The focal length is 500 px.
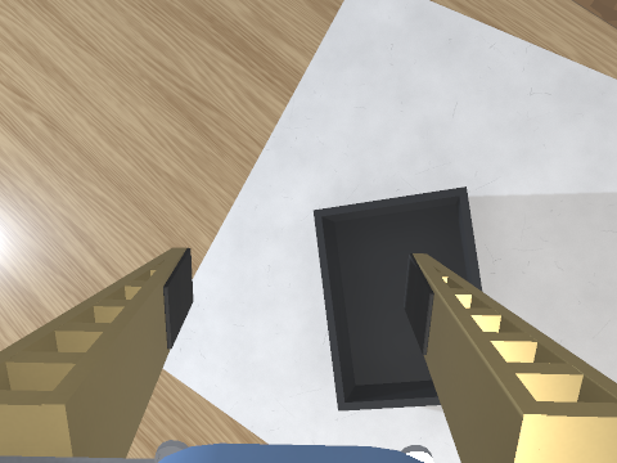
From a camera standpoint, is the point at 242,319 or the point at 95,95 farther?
the point at 95,95

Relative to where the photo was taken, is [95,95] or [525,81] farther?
[95,95]

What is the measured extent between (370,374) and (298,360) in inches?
2.73

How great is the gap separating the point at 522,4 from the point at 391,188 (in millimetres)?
200

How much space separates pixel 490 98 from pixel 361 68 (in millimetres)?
121

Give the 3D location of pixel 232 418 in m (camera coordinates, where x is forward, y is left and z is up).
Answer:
(0.491, 0.075, -0.183)

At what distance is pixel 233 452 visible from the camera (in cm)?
6.7

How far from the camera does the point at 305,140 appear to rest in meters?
0.489

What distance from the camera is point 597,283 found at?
0.421m

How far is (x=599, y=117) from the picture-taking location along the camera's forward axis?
1.405 ft

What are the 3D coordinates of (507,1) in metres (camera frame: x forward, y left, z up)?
(0.453, -0.179, 0.207)

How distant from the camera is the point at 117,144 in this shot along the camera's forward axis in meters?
0.540

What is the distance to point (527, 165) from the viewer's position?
44.0 centimetres

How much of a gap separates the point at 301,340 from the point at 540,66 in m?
0.328

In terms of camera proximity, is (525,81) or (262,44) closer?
(525,81)

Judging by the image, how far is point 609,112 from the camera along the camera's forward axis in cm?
42.7

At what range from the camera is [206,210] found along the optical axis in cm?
51.1
